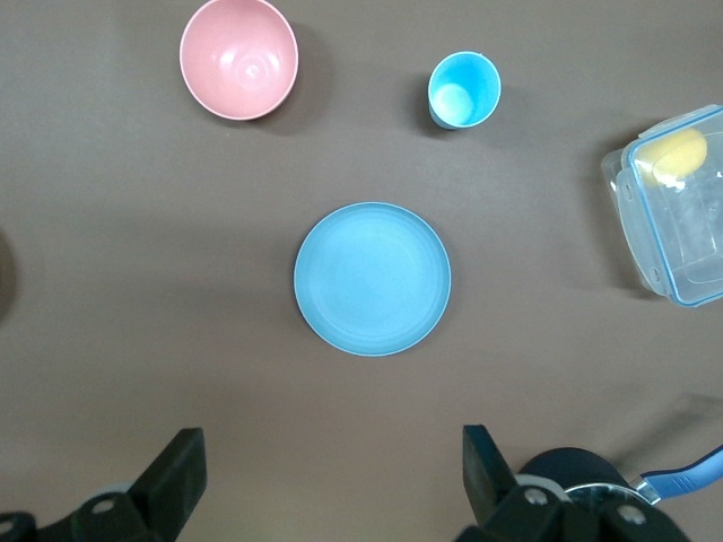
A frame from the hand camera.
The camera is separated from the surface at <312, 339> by 59 cm.
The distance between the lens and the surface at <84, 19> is 53 cm.
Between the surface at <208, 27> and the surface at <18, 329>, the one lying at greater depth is the surface at <18, 329>.
